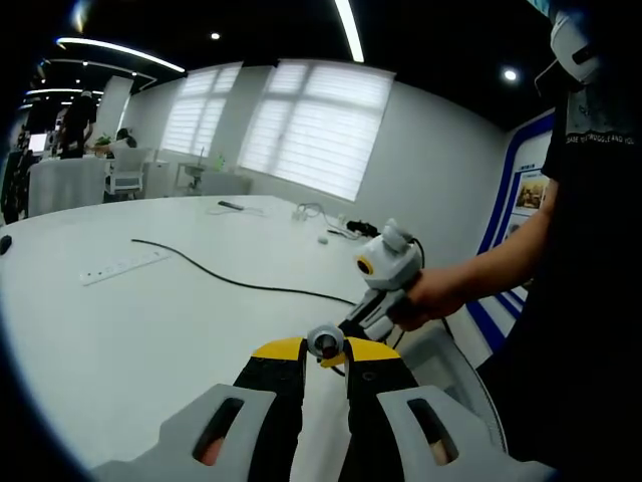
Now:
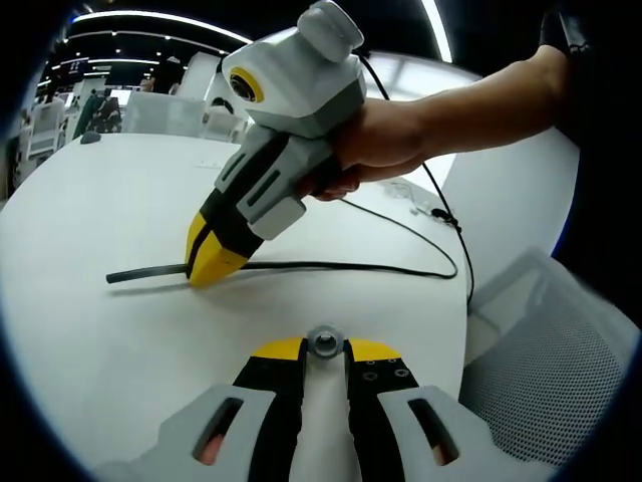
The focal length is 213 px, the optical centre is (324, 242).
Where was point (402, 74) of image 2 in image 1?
[312, 80]
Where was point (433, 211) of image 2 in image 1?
[349, 224]
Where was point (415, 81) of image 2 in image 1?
[325, 86]
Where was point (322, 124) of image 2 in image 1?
moved
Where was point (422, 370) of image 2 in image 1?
out of view
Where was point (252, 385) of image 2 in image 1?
on the gripper
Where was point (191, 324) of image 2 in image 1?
out of view
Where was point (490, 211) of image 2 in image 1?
[410, 209]
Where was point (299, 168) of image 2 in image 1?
moved
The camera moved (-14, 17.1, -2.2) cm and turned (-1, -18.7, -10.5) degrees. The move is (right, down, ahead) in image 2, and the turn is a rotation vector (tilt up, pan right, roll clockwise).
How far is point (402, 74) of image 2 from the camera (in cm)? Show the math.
In image 1: (312, 80)
Lens distortion: too large to triangulate
Depth by eye ≈ 208.6 cm
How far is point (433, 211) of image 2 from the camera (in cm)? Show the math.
In image 1: (349, 224)
Lens distortion: too large to triangulate
Depth by eye ≈ 156.3 cm
